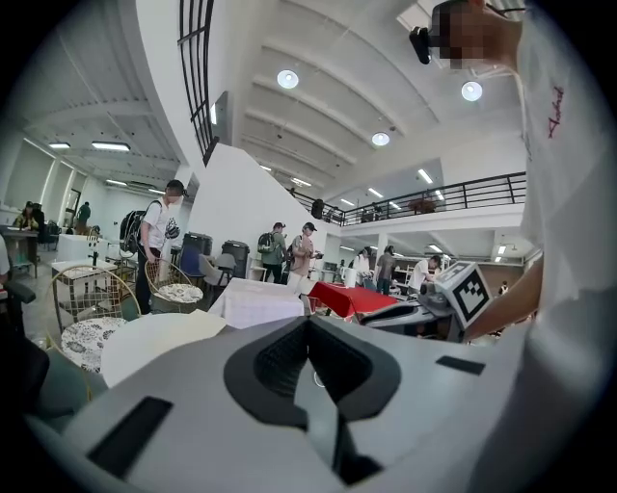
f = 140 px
Prompt: I'd like to know how much farther the point at 317,173 is than the point at 323,112 from where the camera is. [metres] Just the number.
Response: 3.57

Prompt: Would you say the point at 344,129 sits under 3 meters away from the camera? Reply YES or NO.
Response: NO

Prompt: what is distance between the point at 317,173 and the point at 344,129
[metres] Just the number.
Response: 3.02

Prompt: In the actual world, the point at 404,179 is how far from the point at 364,230? [metres] Just the number.
Response: 3.30

Prompt: So is the point at 347,153 further from the camera than 13 meters, would you say? Reply YES or NO.
Response: NO

Prompt: I want to know how far the point at 364,230 is from the camera. [metres] Just the number.
Response: 5.42

Prompt: Work out how far the point at 236,196 is from the camera's viewpoint. [metres] Just the number.
Response: 3.45

Prompt: At what distance from the camera does the point at 404,179 appear? [metres] Just the number.
Response: 5.64

